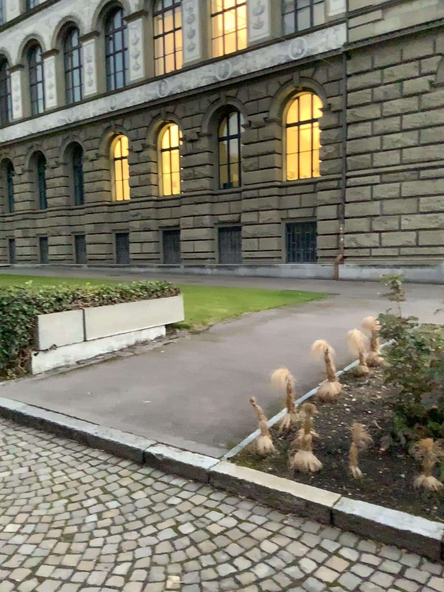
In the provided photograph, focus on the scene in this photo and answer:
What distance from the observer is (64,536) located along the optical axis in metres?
2.64

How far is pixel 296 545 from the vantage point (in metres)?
2.49

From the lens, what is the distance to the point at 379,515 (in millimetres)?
2557

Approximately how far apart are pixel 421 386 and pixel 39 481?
2598 millimetres

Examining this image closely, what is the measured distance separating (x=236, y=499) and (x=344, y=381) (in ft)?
6.03

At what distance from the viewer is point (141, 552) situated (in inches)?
97.5

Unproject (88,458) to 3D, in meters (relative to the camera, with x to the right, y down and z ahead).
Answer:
(-0.99, 1.25, 3.62)

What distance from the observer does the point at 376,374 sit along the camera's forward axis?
4316mm

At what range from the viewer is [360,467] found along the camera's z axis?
303 cm

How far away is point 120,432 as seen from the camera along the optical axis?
3.82m

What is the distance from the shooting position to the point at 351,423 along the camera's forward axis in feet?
11.4

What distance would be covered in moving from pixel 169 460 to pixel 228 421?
0.72m

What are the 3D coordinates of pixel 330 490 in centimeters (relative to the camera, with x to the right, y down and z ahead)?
(64, 116, 283)

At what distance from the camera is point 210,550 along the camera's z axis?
97.5 inches

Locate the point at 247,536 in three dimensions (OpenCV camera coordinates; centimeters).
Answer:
(14, 130, 258)
